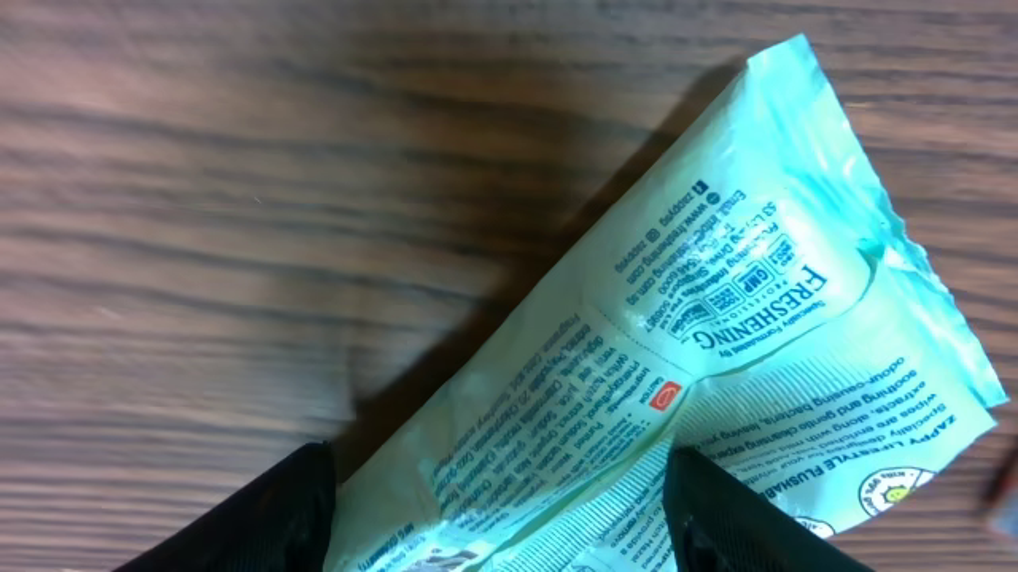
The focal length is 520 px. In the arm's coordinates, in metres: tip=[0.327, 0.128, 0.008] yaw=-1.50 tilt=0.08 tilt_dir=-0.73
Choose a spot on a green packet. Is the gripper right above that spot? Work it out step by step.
Green packet: pixel (740, 328)
Going straight down, the gripper lands at: (503, 473)
Gap right in the picture ≈ 0.040 m
Gap up in the picture ≈ 0.028 m
Picture right, in the arm's axes = (cos(yaw), sin(yaw)) = (cos(-1.50), sin(-1.50)) = (0.071, -0.997)
Picture up, in the arm's axes = (-sin(yaw), cos(yaw)) = (0.997, 0.071)
Move = gap right · picture right + gap up · picture up = 0.040 · (0.071, -0.997) + 0.028 · (0.997, 0.071) = (0.031, -0.038) m
Goal = tip + move = (0.327, 0.128) + (0.031, -0.038) = (0.358, 0.090) m
Length of the move = √(0.031² + (-0.038)²) = 0.049 m
Lined up (within 0.02 m)? 0.049 ≥ 0.02, so no
